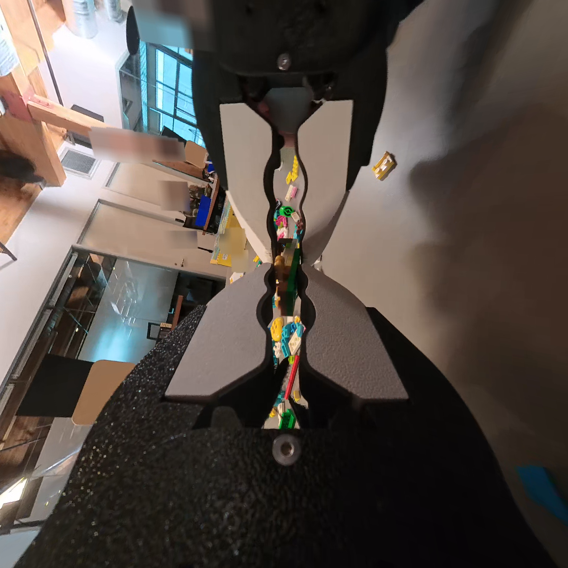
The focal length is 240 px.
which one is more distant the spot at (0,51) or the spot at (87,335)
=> spot at (87,335)
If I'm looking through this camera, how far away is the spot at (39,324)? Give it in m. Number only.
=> 3.09
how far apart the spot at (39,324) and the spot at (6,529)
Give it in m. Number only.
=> 2.91
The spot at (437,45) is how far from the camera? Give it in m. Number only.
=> 0.17
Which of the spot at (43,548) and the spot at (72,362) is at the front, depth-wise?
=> spot at (43,548)
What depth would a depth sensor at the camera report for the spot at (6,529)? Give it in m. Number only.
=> 1.02
